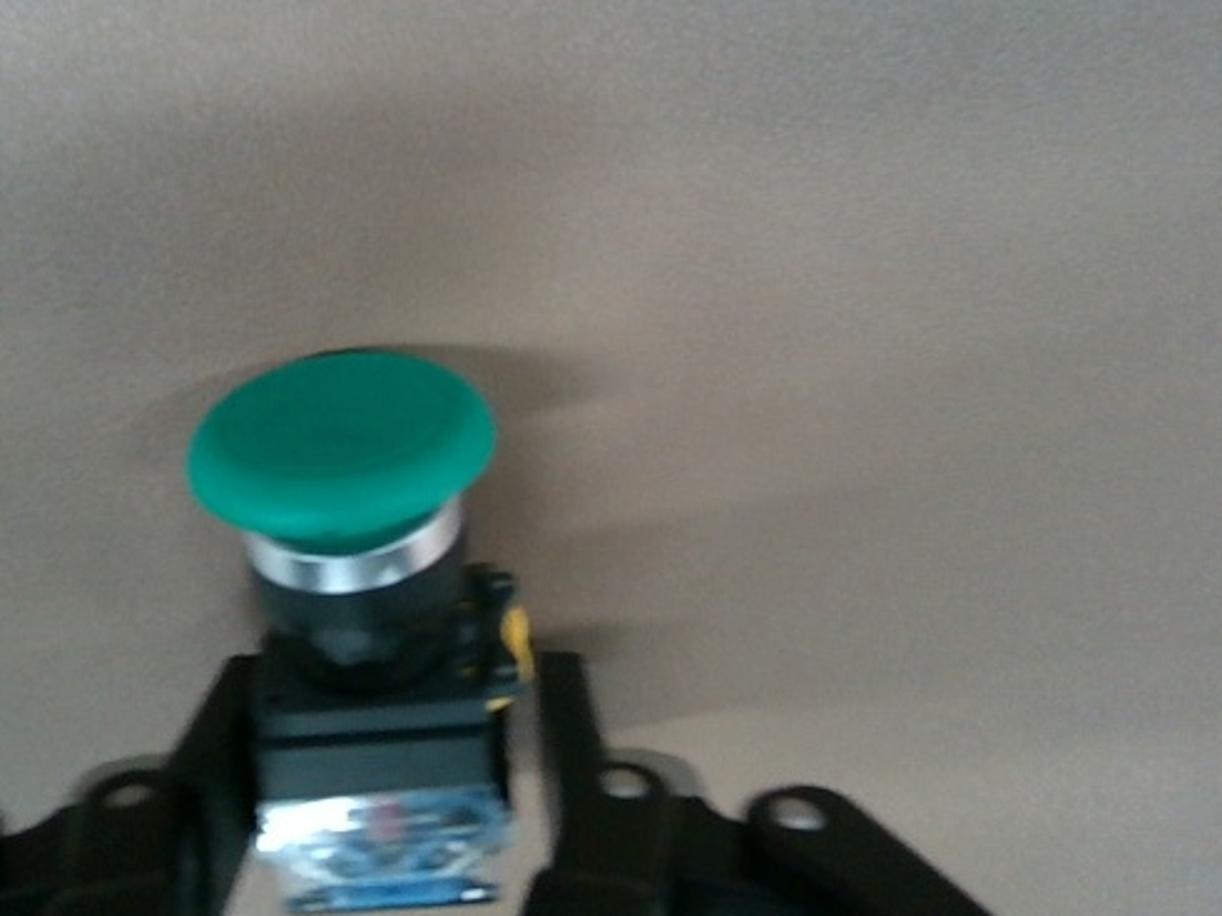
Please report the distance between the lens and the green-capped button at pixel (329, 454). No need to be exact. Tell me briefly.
11 cm from the camera.

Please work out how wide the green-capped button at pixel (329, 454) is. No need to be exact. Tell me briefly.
Roughly 4 cm.

